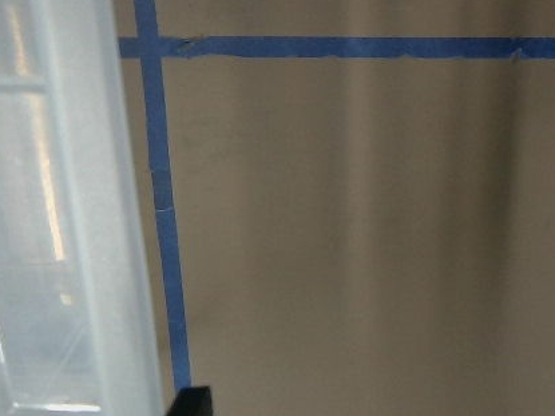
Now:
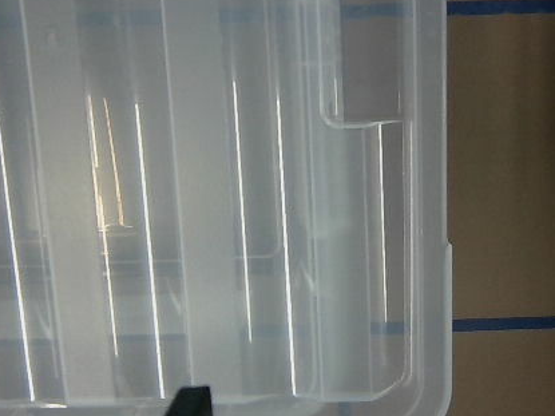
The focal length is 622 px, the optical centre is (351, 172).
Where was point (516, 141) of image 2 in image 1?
[417, 230]
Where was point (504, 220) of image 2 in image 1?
[398, 327]
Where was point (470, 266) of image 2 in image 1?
[350, 380]
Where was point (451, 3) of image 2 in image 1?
[325, 38]
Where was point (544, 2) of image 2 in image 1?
[465, 41]
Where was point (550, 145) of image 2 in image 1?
[464, 237]
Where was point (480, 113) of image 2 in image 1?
[367, 192]
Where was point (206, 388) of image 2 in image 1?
on the gripper
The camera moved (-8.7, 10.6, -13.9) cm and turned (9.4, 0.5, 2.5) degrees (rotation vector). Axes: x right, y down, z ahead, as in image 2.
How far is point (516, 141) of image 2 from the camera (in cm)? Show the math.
In image 1: (417, 230)
Lens distortion: small
With the camera's turn undone = (417, 230) rotated by (-9.4, -0.5, -2.5) degrees = (418, 332)
Shift in y = 332 - 141 = 191 px
Pixels from centre = 332 - 172 = 160 px
Depth = (focal length · move down - pixels from centre · move ahead) / shift = (622 · 10.6 - 160 · (-13.9)) / 191 = (6593.2 - (-2224)) / 191 = 8817.2 / 191 = 46.2 cm
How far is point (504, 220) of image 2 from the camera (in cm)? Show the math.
In image 1: (398, 327)
Lens distortion: small
With the camera's turn undone = (398, 327) rotated by (-9.4, -0.5, -2.5) degrees = (404, 439)
Shift in y = 439 - 220 = 219 px
Pixels from centre = 439 - 172 = 267 px
Depth = (focal length · move down - pixels from centre · move ahead) / shift = (622 · 10.6 - 267 · (-13.9)) / 219 = (6593.2 - (-3711.3)) / 219 = 10304.5 / 219 = 47.1 cm
